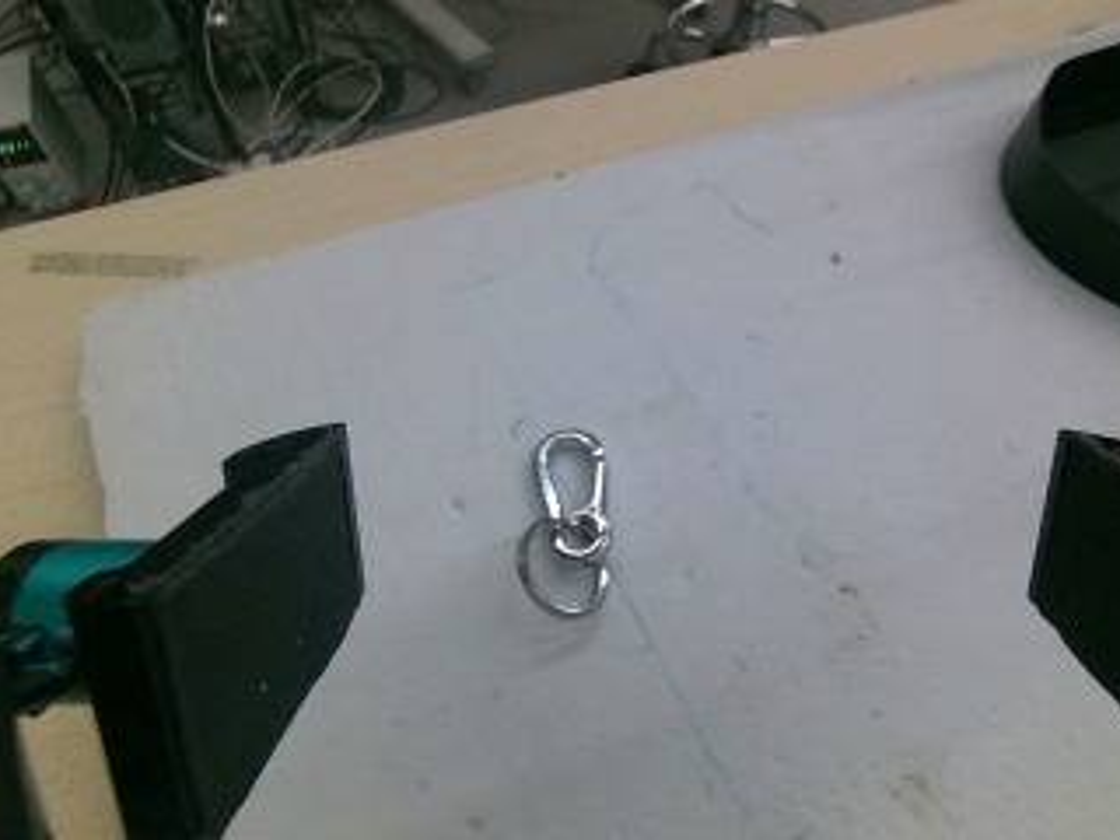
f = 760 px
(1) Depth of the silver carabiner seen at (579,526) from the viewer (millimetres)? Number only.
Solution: 237
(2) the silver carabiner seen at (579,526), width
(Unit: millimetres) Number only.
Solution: 20
